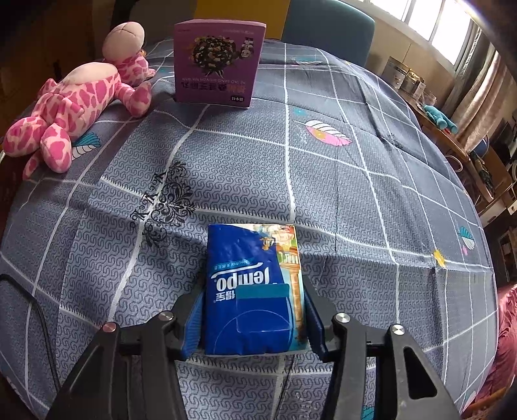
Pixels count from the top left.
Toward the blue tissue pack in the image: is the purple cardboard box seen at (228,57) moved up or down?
down
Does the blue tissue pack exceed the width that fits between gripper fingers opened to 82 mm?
nope
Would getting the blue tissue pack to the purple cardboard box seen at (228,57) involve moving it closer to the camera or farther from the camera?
farther
